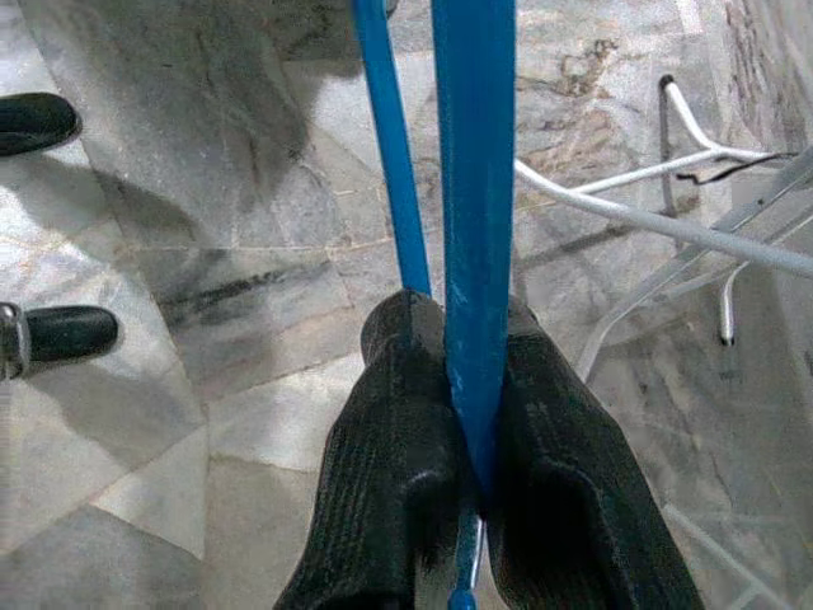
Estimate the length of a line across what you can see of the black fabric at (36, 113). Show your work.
Real span ≈ 6.4 cm
Opposite edges: (33, 93), (41, 147)
Span in pixels = √((41 - 33)² + (147 - 93)²) = 55 px
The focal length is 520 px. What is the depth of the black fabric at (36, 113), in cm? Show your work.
Distance = focal length × real span / span in pixels = 520 × 6.4 / 55 = 60.5 cm
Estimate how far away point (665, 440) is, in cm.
100.0
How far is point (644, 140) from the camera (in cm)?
103.5
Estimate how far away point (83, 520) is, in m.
0.669
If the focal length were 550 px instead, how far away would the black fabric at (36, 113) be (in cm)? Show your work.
Distance = focal length × real span / span in pixels = 550 × 6.4 / 55 = 64.0 cm
